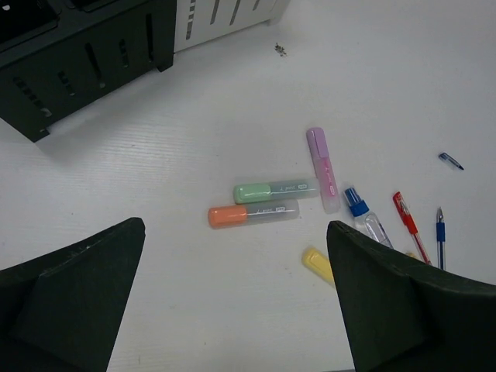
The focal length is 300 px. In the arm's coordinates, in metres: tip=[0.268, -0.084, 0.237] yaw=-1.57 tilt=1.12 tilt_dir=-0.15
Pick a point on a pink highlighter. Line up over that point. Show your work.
Pink highlighter: pixel (315, 136)
Where the gripper would land: (185, 242)
Offset right in the image ≈ 0.167 m
Offset up in the image ≈ 0.147 m
Image right, in the arm's axes = (cos(yaw), sin(yaw)) = (cos(-1.57), sin(-1.57)) = (0.001, -1.000)
Image up, in the arm's axes = (-sin(yaw), cos(yaw)) = (1.000, 0.001)
Move = offset right × image right + offset up × image up = 0.167 × (0.001, -1.000) + 0.147 × (1.000, 0.001) = (0.147, -0.167) m
Goal = tip + move = (0.268, -0.084) + (0.147, -0.167) = (0.415, -0.251) m
Length of the move = √(0.147² + (-0.167)²) = 0.222 m
Lined up to begin with (within 0.02 m)? 0.222 ≥ 0.02, so no
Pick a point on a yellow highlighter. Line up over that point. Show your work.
Yellow highlighter: pixel (314, 260)
Where the gripper would land: (185, 242)
Offset right in the image ≈ 0.160 m
Offset up in the image ≈ -0.019 m
Image right, in the arm's axes = (cos(yaw), sin(yaw)) = (cos(-1.57), sin(-1.57)) = (0.001, -1.000)
Image up, in the arm's axes = (-sin(yaw), cos(yaw)) = (1.000, 0.001)
Move = offset right × image right + offset up × image up = 0.160 × (0.001, -1.000) + (-0.019) × (1.000, 0.001) = (-0.019, -0.160) m
Goal = tip + move = (0.268, -0.084) + (-0.019, -0.160) = (0.249, -0.244) m
Length of the move = √((-0.019)² + (-0.160)²) = 0.161 m
Lined up to begin with (within 0.02 m)? 0.161 ≥ 0.02, so no
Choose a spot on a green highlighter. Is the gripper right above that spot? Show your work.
Green highlighter: pixel (297, 189)
Where the gripper would land: (185, 242)
Offset right in the image ≈ 0.142 m
Offset up in the image ≈ 0.073 m
Image right, in the arm's axes = (cos(yaw), sin(yaw)) = (cos(-1.57), sin(-1.57)) = (0.001, -1.000)
Image up, in the arm's axes = (-sin(yaw), cos(yaw)) = (1.000, 0.001)
Move = offset right × image right + offset up × image up = 0.142 × (0.001, -1.000) + 0.073 × (1.000, 0.001) = (0.073, -0.142) m
Goal = tip + move = (0.268, -0.084) + (0.073, -0.142) = (0.341, -0.226) m
Length of the move = √(0.073² + (-0.142)²) = 0.160 m
Lined up (within 0.02 m)? 0.160 ≥ 0.02, so no
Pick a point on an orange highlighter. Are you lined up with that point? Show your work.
Orange highlighter: pixel (252, 213)
Where the gripper would land: (185, 242)
Offset right in the image ≈ 0.080 m
Offset up in the image ≈ 0.038 m
Image right, in the arm's axes = (cos(yaw), sin(yaw)) = (cos(-1.57), sin(-1.57)) = (0.001, -1.000)
Image up, in the arm's axes = (-sin(yaw), cos(yaw)) = (1.000, 0.001)
Move = offset right × image right + offset up × image up = 0.080 × (0.001, -1.000) + 0.038 × (1.000, 0.001) = (0.038, -0.080) m
Goal = tip + move = (0.268, -0.084) + (0.038, -0.080) = (0.306, -0.164) m
Length of the move = √(0.038² + (-0.080)²) = 0.089 m
Lined up (within 0.02 m)? 0.089 ≥ 0.02, so no
